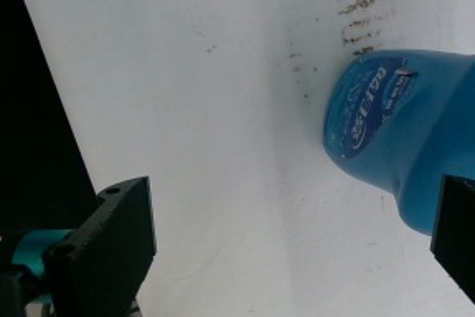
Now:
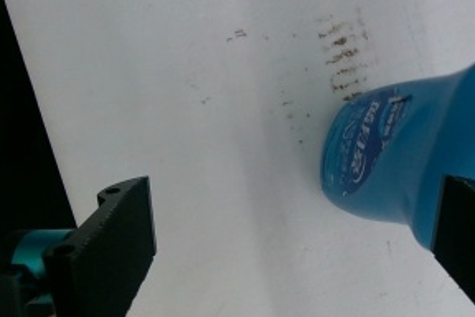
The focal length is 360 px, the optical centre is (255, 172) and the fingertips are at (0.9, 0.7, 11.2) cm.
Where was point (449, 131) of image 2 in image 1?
[445, 122]
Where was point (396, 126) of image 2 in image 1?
[398, 102]
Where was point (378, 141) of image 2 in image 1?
[379, 113]
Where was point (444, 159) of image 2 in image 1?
[437, 150]
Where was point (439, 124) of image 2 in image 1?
[437, 113]
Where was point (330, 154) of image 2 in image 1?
[334, 112]
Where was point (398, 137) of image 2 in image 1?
[398, 115]
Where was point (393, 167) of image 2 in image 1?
[389, 145]
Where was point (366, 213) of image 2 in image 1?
[361, 177]
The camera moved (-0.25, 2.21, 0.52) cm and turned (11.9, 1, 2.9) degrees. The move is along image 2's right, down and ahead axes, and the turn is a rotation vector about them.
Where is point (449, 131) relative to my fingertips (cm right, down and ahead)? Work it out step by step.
Same point in image 1: (445, 122)
Lens distortion: small
With the camera's turn undone = (445, 122) rotated by (-11.9, -1, -2.9) degrees = (434, 188)
Parallax in y = 188 − 131 = 57 px
Pixels from centre = 188 − 172 = 16 px
Depth = (focal length × move down − pixels from centre × move ahead) / parallax = (360 × 2.21 − 16 × 0.52) / 57 = (795.6 − 8.32) / 57 = 787.28 / 57 = 13.8 cm
Right of the camera = (x − centre x) × depth / focal length = (449 − 255) × 13.8 / 360 = 7.4 cm
Down from the camera = (y − centre y) × depth / focal length = (131 − 172) × 13.8 / 360 = -1.6 cm
Offset = (right, down, depth) − fingertips = (7.4, -1.6, 13.8) − (0.9, 0.7, 11.2) = (6.5, -2.3, 2.6) cm
Is that point where the fingertips would close? no
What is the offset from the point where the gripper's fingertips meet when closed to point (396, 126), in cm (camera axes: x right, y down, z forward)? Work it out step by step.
Same point in image 1: (398, 102)
Lens distortion: small
With the camera's turn undone = (398, 102) rotated by (-11.9, -1, -2.9) degrees = (386, 171)
Parallax in y = 171 − 126 = 45 px
Pixels from centre = 171 − 172 = -1 px
Depth = (focal length × move down − pixels from centre × move ahead) / parallax = (360 × 2.21 − (-1) × 0.52) / 45 = (795.6 − (-0.52)) / 45 = 796.12 / 45 = 17.7 cm
Right of the camera = (x − centre x) × depth / focal length = (396 − 255) × 17.7 / 360 = 6.9 cm
Down from the camera = (y − centre y) × depth / focal length = (126 − 172) × 17.7 / 360 = -2.3 cm
Offset = (right, down, depth) − fingertips = (6.9, -2.3, 17.7) − (0.9, 0.7, 11.2) = (6.0, -3.0, 6.5) cm
Is that point where the fingertips would close? no
